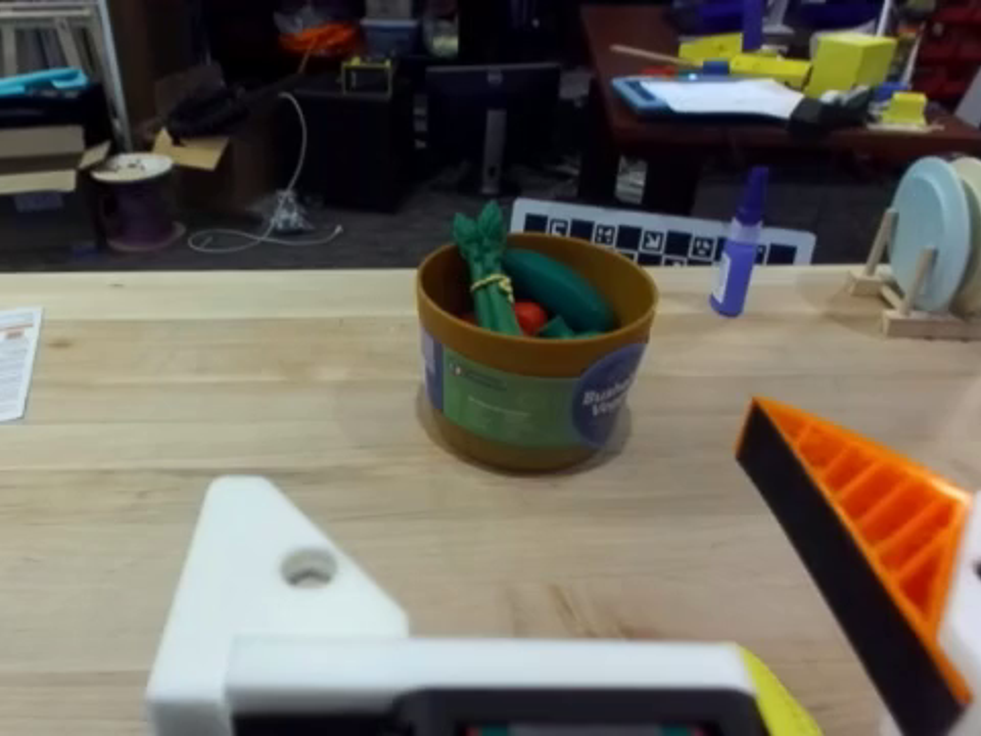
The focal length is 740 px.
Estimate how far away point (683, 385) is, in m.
0.519
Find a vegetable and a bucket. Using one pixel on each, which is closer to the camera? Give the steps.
Vegetable: at (552, 285), depth ≈ 47.1 cm
Bucket: at (524, 391), depth ≈ 39.9 cm
Depths: 39.9 < 47.1
Answer: bucket
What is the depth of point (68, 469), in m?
0.462
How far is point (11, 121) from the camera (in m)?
3.109
